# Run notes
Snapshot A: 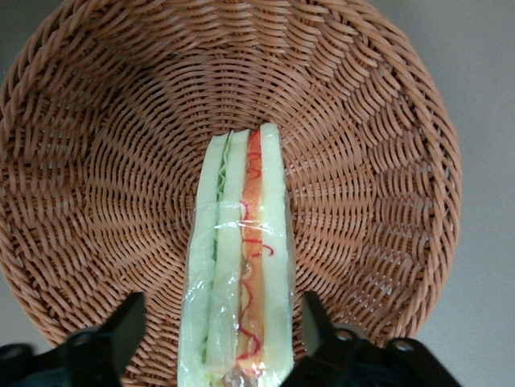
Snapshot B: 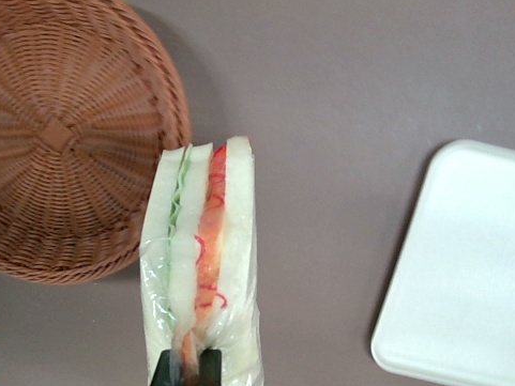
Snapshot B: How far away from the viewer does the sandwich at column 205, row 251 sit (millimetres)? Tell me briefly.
Around 145 mm.

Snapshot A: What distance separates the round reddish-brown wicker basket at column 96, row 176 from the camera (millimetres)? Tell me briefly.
230 mm from the camera.

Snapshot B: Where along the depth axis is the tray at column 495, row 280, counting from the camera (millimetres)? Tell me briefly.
Maybe 449 mm.

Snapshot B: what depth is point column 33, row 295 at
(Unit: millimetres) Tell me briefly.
Approximately 477 mm.

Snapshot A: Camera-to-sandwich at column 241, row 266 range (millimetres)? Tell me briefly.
Around 145 mm.

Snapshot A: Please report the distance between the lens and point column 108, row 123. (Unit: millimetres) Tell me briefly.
Maybe 223 mm.

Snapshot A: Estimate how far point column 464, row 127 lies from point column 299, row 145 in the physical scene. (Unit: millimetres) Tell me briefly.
Looks like 126 mm.

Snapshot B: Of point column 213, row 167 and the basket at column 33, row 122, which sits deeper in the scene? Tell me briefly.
The basket at column 33, row 122 is farther.

